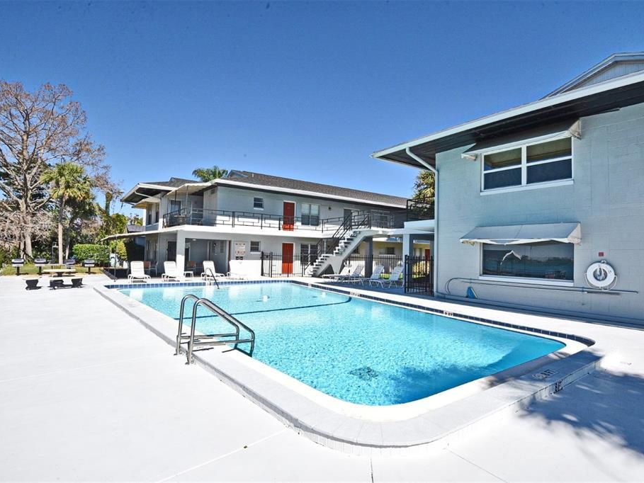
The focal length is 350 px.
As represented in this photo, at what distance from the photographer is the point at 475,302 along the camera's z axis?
12.3 metres

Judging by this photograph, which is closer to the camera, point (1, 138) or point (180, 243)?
point (180, 243)

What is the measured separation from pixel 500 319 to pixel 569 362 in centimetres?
388

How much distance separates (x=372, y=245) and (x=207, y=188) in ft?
42.0

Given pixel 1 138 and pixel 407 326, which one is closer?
pixel 407 326

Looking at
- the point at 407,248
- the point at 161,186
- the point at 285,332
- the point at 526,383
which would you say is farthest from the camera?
the point at 161,186

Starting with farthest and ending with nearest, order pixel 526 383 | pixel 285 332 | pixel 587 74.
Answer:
pixel 587 74, pixel 285 332, pixel 526 383

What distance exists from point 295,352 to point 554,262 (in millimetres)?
8654

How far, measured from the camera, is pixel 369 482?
2752 mm

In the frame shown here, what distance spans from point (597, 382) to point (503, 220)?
7.78 metres

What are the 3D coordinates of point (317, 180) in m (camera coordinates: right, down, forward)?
(-0.51, -6.35, 36.73)

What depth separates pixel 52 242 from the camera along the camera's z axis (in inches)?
1258

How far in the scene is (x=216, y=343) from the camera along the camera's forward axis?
6.39 m

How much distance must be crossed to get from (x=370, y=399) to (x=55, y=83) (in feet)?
122

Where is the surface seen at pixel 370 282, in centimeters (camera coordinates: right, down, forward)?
(270, 233, 1980)

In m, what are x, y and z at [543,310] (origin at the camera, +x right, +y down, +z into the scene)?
(6.90, 2.16, 10.95)

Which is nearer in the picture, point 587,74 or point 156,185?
point 587,74

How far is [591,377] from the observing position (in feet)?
17.3

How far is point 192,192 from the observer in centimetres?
2604

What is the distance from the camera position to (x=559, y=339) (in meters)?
7.82

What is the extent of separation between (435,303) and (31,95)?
116ft

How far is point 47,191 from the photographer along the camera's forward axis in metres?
30.6

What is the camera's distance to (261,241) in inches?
986
